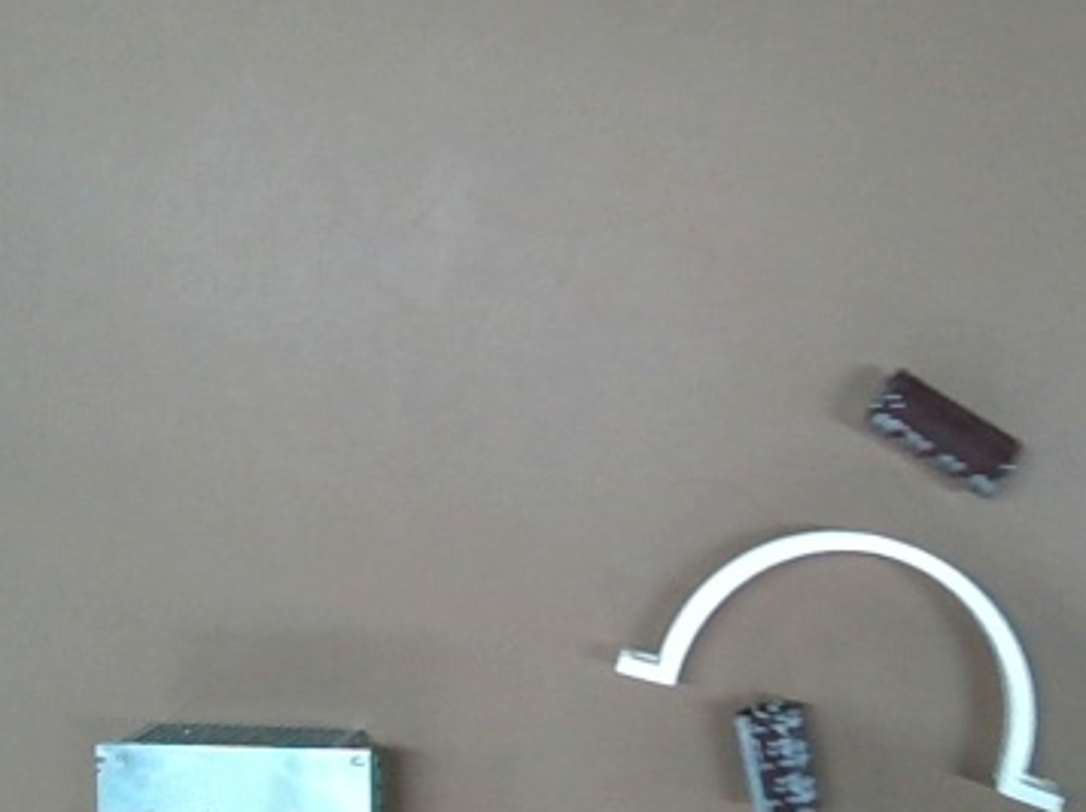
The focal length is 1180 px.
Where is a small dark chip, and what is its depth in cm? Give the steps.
Position in the image: (914, 412)
Endpoints: (882, 395), (1008, 474)
Size in pixels = sqrt((1008 - 882)^2 + (474 - 395)^2) = 149 px
Real size: about 6.3 cm
Depth = focal length * real size / size in pixels = 1180 * 6.3 / 149 = 49.9 cm
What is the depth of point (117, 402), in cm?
57.3
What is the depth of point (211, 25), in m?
0.57
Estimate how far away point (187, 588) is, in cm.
57.0
